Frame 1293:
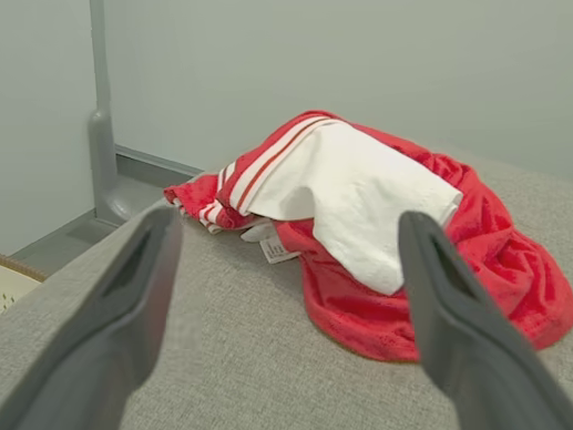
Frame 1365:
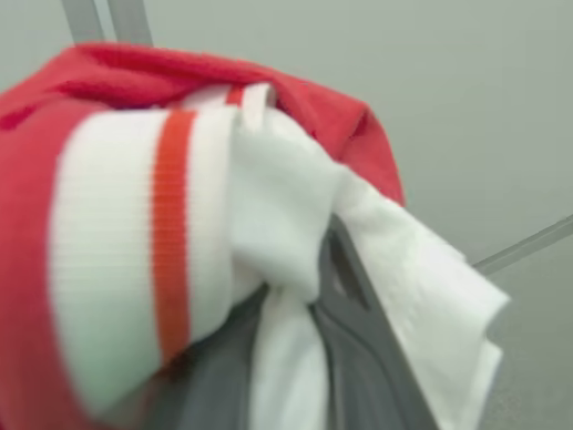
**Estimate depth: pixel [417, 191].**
887 mm

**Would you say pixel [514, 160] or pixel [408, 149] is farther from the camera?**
pixel [514, 160]

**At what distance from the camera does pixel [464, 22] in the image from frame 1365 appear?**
799 mm

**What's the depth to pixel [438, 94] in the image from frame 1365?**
832 mm

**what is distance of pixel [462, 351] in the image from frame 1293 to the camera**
79 mm

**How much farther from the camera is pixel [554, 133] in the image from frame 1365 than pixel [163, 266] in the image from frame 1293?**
916 mm

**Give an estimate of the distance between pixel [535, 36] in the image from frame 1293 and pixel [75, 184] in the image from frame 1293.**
709 mm

